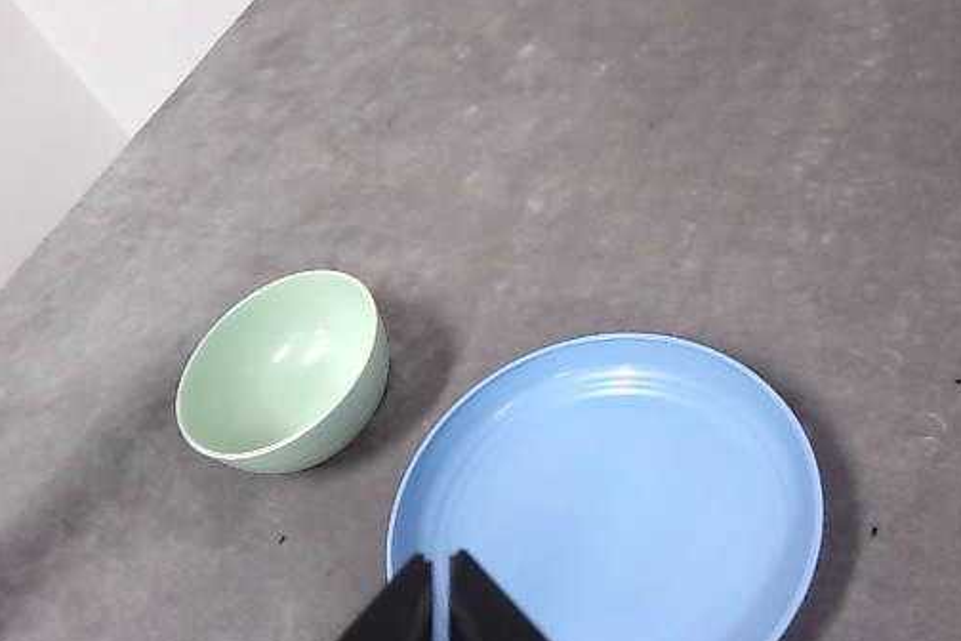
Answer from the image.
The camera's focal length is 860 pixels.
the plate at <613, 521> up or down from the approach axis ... down
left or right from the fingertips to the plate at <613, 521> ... right
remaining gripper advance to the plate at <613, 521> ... 24.4 cm
